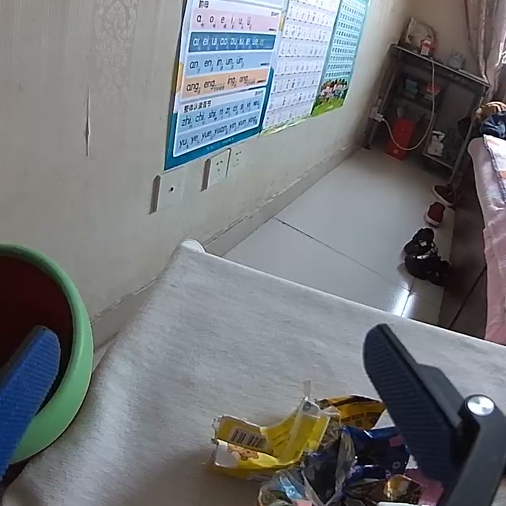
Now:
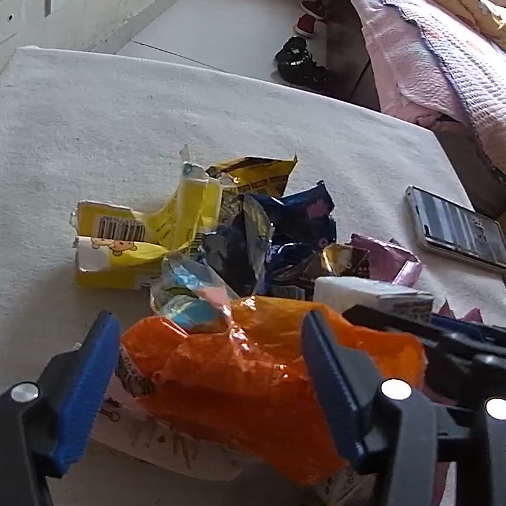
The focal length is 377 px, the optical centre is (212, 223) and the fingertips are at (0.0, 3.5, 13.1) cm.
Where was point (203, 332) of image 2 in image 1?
out of view
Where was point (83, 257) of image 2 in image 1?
[219, 455]
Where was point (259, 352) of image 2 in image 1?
out of view
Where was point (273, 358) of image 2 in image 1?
out of view
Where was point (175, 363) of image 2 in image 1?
out of view
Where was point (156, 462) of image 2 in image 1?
out of view
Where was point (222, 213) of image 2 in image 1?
[324, 437]
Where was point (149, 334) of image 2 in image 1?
out of view
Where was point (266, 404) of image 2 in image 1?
out of view
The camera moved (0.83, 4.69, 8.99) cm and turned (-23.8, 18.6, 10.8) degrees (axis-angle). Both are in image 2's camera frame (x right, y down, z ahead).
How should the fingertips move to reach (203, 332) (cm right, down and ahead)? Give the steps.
In image 1: out of view, so can't triangulate
Depth ≈ 13.2 cm
Right of the camera = (x - centre x) * depth / focal length = (203 - 212) * 13.2 / 377 = -0.3 cm
Down from the camera = (y - centre y) * depth / focal length = (332 - 223) * 13.2 / 377 = 3.8 cm
Offset = (right, down, depth) - fingertips = (-0.3, 3.8, 13.2) - (0.0, 3.5, 13.1) = (-0.3, 0.3, 0.1) cm
Is that point where the fingertips would close? yes
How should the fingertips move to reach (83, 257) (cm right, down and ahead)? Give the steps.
In image 1: (219, 455)
Lens distortion: too large to triangulate
Depth ≈ 18.1 cm
Right of the camera ≈ -6.5 cm
Down from the camera ≈ 1.7 cm
Offset = (right, down, depth) - fingertips = (-6.5, 1.7, 18.1) - (0.0, 3.5, 13.1) = (-6.5, -1.8, 5.0) cm
Is that point where the fingertips would close? no
